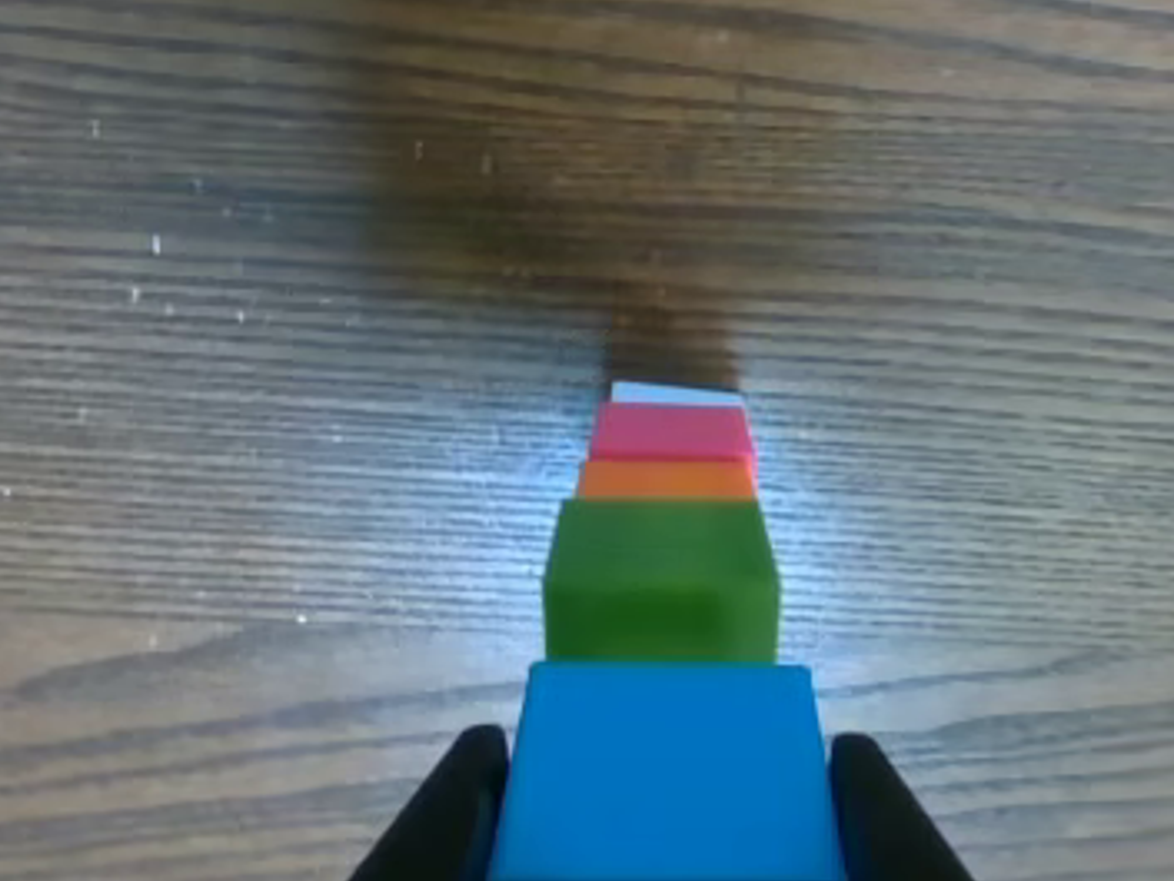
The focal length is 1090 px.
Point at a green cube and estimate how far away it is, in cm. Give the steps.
Position in the image: (660, 586)
Edges: (547, 579), (776, 583)
Size in the image = sqrt((776 - 547)**2 + (583 - 579)**2) = 229 px
True size ~ 2.6 cm
Distance = focal length * true size / size in the image = 1090 * 2.6 / 229 = 12.4 cm
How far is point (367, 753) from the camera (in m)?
0.240
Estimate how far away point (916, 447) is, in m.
0.222
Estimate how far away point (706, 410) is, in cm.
19.3
